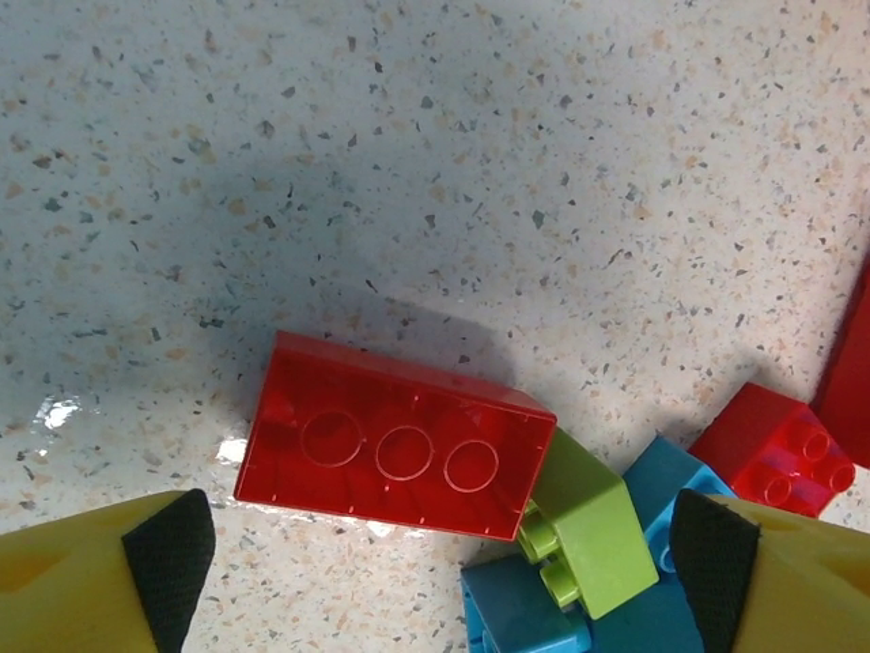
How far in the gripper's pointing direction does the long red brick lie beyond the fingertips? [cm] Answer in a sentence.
Along the gripper's pointing direction, the long red brick lies ahead of the fingertips by 2.0 cm.

